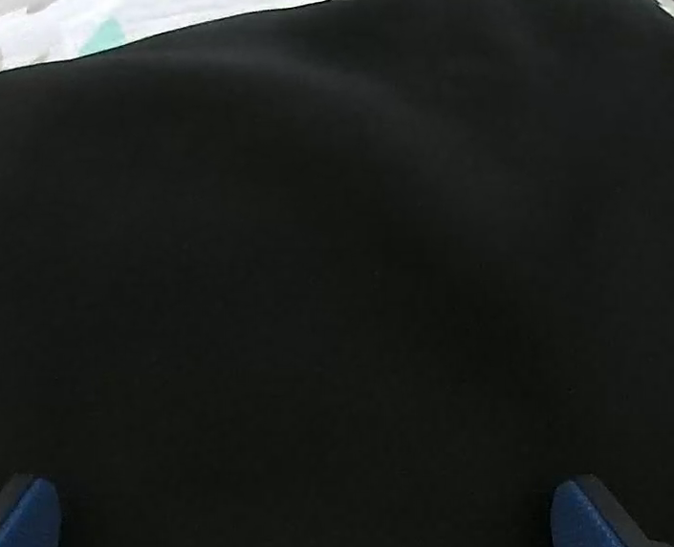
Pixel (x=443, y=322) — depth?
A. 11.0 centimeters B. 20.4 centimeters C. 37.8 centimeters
A.
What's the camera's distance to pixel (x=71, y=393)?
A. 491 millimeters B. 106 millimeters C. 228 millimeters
B.
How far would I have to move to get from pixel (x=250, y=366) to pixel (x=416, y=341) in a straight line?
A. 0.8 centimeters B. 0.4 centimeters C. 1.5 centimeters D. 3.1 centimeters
D.
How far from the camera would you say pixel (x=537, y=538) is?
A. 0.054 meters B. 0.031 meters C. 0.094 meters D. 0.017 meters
C.
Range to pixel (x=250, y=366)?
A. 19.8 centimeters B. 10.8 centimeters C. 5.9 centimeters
B.
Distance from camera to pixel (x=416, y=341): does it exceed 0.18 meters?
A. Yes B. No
B.
